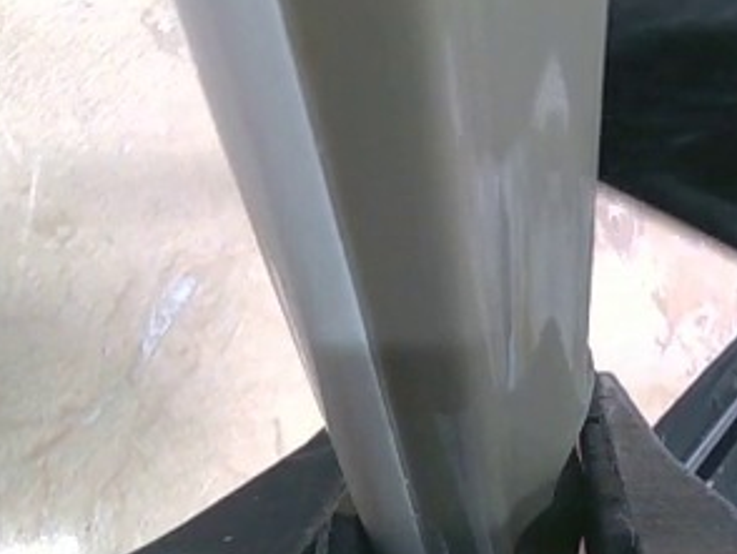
Q: farther from camera: pixel <154, 407> or pixel <575, 394>?
A: pixel <154, 407>
Q: What distance separates pixel <206, 226> from the camera (centimetres)? Leave out the unit.
A: 24.8
Q: I'm trying to tell which is farther from the camera, pixel <78, 236> or pixel <452, 109>.
A: pixel <78, 236>
